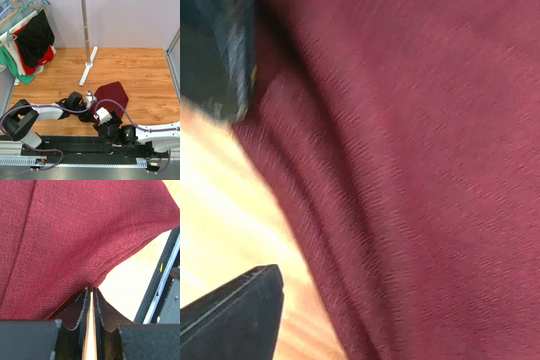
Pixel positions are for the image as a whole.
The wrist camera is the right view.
From this vantage point, how far off is the surface at <292, 282>, in centimetres?

21.1 centimetres.

Tell me if the surface at <272, 197> is nearer to the camera than 30 centimetres. (yes/no)

Yes.

What depth would a depth sensor at the camera report for the surface at <243, 118>, in centimetres?

21.3 centimetres.

At what distance from the camera does the surface at <509, 0> appear, in centimetres?

23.9 centimetres.

